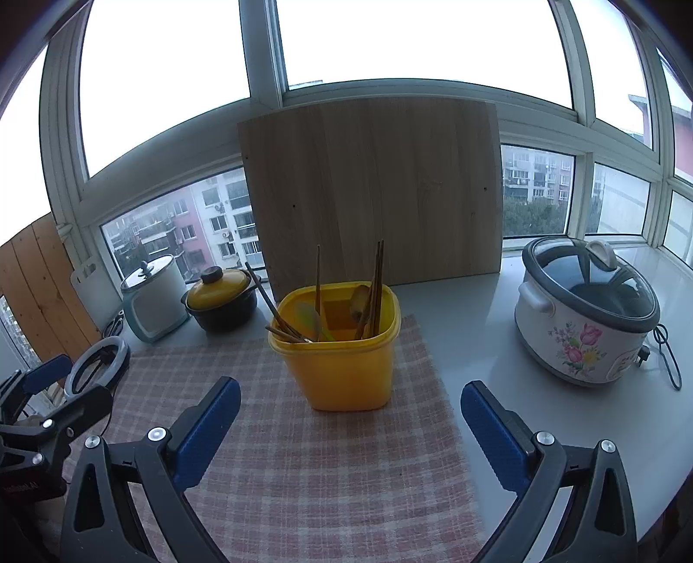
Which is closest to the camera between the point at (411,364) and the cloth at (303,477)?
The cloth at (303,477) is closest.
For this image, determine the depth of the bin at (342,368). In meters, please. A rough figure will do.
It's about 0.28 m away.
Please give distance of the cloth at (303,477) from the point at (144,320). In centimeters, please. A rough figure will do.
It comes to 50 cm.
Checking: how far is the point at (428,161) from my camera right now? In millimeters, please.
Somewhere near 469 mm.
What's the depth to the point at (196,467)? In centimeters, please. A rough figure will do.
Approximately 7 cm.
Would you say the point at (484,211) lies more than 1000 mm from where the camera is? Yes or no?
no
